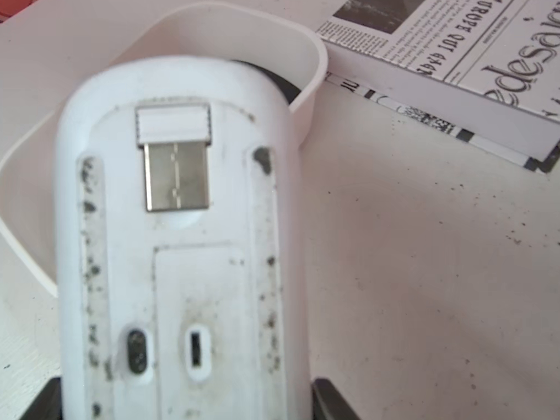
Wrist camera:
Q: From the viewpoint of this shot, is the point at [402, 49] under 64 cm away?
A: yep
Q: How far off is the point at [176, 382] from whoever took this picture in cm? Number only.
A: 7.6
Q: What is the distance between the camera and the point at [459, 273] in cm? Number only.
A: 25.5
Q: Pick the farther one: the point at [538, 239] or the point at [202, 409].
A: point at [538, 239]
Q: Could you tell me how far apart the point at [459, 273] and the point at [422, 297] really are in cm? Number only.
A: 2.7
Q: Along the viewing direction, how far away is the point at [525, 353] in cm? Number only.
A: 23.3
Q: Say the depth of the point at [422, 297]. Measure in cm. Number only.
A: 24.8
